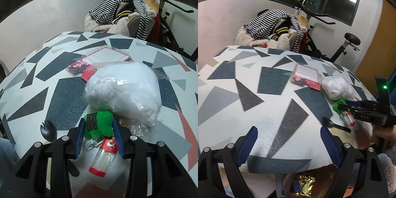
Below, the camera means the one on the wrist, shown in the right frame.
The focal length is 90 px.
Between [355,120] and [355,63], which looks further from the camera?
[355,63]

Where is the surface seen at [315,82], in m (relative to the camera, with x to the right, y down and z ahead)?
(0.067, -0.058, 0.329)

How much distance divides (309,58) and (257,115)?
1.608 feet

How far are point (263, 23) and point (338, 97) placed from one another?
2.818ft

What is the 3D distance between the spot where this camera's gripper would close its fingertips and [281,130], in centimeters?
5.8

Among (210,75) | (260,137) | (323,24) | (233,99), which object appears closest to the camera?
(260,137)

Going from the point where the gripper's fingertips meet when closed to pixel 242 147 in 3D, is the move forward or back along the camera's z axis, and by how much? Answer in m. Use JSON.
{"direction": "back", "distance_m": 0.060}

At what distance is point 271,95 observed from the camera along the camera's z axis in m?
0.235

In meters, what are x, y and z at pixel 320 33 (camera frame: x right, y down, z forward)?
(0.370, -0.982, 1.118)

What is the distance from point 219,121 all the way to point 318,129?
219 millimetres

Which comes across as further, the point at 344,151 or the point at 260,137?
the point at 260,137

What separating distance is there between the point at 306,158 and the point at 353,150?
111 millimetres

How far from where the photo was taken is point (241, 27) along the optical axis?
586 millimetres

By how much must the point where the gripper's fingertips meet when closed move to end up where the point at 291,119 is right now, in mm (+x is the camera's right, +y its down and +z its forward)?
(-1, 7, 74)

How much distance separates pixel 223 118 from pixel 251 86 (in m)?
0.116

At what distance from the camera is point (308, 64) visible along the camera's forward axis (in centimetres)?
45.7

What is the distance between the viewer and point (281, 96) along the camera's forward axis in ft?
0.800

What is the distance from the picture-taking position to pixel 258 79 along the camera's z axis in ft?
0.868

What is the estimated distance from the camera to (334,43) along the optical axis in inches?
42.99

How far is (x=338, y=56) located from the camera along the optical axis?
955 mm

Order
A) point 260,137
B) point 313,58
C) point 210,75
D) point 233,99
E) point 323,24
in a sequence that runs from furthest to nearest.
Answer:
point 323,24, point 313,58, point 210,75, point 233,99, point 260,137

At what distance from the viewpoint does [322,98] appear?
28.7cm

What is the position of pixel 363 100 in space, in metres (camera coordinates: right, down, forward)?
(0.214, 0.003, 0.243)

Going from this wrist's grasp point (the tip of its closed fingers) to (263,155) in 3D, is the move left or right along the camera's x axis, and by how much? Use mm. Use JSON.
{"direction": "left", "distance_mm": 44}

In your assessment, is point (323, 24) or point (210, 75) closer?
point (210, 75)

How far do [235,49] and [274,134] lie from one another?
489 millimetres

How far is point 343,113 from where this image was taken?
0.260 metres
